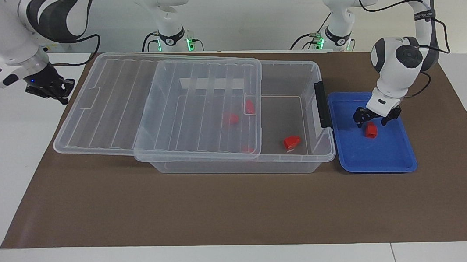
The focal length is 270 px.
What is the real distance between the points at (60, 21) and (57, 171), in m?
0.556
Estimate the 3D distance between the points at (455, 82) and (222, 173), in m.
1.070
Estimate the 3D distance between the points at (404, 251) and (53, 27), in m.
1.082
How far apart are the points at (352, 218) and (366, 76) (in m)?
0.605
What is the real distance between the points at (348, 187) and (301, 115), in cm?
31.2
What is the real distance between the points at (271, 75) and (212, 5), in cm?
85.2
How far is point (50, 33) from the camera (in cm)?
61.0
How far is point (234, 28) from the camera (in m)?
1.903
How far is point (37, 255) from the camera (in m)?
0.757
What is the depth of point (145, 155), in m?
0.753
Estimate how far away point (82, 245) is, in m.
0.775
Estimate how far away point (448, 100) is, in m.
1.111
